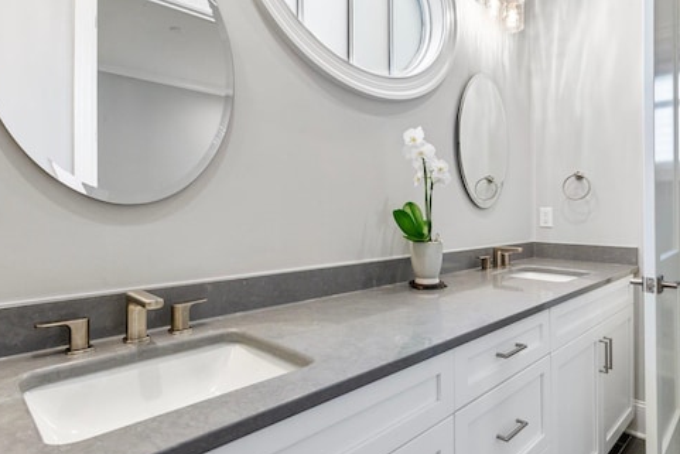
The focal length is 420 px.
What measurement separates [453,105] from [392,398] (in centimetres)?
155

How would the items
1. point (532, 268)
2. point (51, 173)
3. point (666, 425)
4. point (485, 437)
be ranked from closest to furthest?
point (51, 173) < point (485, 437) < point (666, 425) < point (532, 268)

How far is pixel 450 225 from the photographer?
1966 millimetres

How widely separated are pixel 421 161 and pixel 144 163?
961mm

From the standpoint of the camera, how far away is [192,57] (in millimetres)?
1111

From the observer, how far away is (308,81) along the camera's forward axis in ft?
4.55

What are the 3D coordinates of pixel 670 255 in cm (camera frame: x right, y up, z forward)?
(136, -11, 173)

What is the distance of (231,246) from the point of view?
120 centimetres

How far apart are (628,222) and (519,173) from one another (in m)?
0.61

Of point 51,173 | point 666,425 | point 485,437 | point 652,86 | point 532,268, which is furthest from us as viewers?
point 532,268

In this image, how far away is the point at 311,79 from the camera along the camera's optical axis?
1396 mm

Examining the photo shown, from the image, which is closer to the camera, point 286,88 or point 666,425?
point 286,88

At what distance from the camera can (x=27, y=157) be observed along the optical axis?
0.88 m

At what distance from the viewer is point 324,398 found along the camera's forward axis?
717 millimetres

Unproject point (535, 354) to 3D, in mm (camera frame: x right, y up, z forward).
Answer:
(616, -398, 1348)

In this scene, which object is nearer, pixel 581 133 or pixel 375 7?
pixel 375 7

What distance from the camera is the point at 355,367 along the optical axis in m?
0.80

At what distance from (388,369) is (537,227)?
2.09 meters

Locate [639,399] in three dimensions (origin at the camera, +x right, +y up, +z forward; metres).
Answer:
(1.54, -0.88, 2.21)

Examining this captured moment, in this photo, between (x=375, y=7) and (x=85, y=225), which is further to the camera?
(x=375, y=7)

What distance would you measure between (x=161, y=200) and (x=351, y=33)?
113cm

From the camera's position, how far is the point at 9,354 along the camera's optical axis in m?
0.85

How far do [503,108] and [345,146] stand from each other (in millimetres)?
1300
